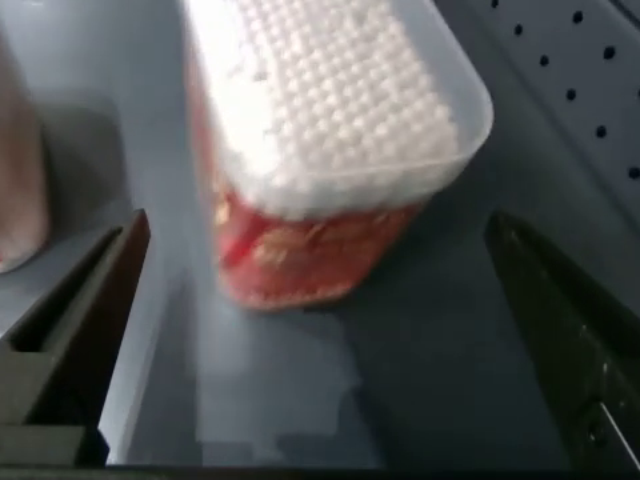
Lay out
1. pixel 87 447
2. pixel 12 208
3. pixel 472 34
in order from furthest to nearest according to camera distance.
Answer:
1. pixel 472 34
2. pixel 12 208
3. pixel 87 447

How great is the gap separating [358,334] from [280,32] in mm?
96

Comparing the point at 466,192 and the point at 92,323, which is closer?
the point at 92,323

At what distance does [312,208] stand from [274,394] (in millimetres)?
75

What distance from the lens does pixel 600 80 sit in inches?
8.61

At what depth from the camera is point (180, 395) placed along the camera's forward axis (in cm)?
12.8

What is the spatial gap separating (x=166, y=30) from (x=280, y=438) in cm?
18.9

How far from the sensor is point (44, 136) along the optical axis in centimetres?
16.2

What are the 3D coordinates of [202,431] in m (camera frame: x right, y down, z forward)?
(-0.035, 0.056, 0.125)

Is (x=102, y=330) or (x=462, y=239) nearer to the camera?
(x=102, y=330)

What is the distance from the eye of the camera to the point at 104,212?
5.97 inches

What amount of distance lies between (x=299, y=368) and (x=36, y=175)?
4.39 inches

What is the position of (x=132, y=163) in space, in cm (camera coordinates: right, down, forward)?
(-7.3, -3.0, 16.5)

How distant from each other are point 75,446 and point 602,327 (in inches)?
3.62

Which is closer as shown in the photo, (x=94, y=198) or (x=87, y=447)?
(x=87, y=447)

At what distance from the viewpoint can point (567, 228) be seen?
0.20 meters

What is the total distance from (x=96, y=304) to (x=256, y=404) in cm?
6.7

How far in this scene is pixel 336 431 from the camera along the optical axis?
0.14 metres

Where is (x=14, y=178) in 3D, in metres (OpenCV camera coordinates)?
(-0.089, -0.018, 0.120)

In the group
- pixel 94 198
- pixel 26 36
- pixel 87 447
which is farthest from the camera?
pixel 26 36

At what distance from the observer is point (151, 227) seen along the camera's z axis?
0.499 feet

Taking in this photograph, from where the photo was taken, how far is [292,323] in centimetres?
14.7

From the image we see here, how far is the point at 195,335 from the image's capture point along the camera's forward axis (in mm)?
137
